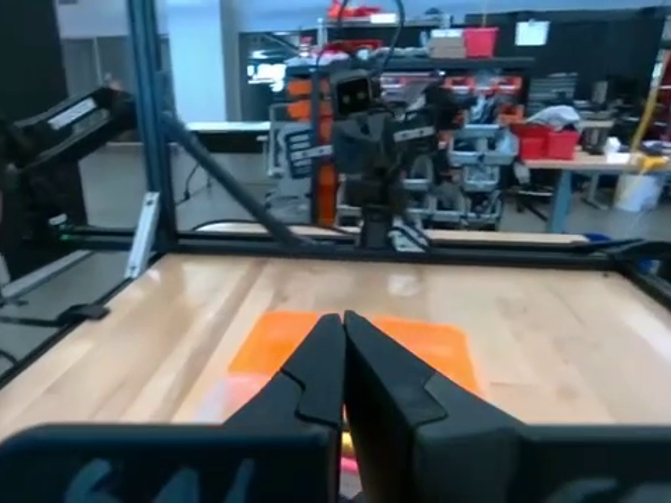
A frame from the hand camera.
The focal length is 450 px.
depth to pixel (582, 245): 74 centimeters
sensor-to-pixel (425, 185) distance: 223 centimeters
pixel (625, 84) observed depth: 346 centimeters
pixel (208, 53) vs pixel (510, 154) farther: pixel (208, 53)
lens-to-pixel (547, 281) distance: 67 centimeters
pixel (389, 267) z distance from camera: 71 centimeters
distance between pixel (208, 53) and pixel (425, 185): 317 centimeters
